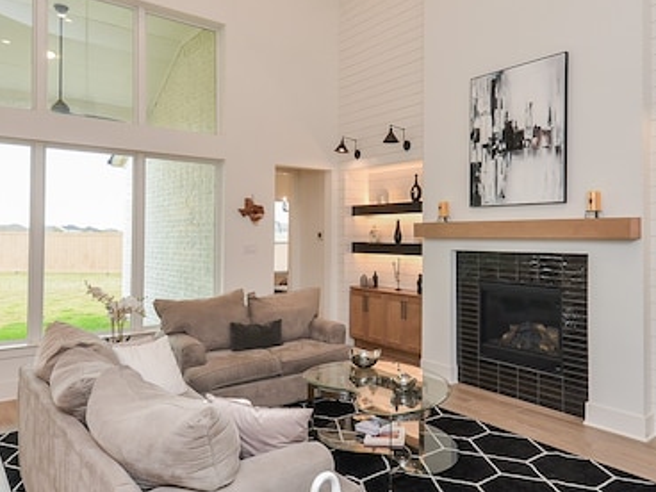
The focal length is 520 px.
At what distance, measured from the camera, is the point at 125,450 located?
1.84 meters

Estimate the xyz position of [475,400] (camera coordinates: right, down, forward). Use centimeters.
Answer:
(139, 145, 467)

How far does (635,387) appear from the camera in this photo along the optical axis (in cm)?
364

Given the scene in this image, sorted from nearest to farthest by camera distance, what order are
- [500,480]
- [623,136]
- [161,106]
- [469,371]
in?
[500,480]
[623,136]
[469,371]
[161,106]

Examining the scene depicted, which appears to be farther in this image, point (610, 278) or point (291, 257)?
point (291, 257)

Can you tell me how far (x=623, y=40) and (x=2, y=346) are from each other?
6117 millimetres

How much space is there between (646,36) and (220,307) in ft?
13.8

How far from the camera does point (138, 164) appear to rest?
6.15 meters

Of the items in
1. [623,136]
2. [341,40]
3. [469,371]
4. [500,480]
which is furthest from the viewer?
[341,40]

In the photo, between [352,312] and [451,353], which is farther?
[352,312]

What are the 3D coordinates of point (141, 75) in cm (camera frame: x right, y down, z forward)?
(-200, -187, 614)

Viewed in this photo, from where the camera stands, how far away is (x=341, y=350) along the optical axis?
477cm

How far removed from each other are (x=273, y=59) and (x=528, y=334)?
4768 millimetres

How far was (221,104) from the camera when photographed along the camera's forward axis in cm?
662

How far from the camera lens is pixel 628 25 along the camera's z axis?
3.77 m

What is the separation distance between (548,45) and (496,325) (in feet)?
8.52

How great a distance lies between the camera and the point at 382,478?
312 centimetres

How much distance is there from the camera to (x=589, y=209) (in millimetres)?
3966

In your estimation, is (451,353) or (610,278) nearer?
(610,278)

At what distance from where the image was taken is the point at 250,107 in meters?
6.79

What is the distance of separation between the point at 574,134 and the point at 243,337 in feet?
11.2

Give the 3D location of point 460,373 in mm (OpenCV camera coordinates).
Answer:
(1391, 1325, 5185)

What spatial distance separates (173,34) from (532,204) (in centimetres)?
464
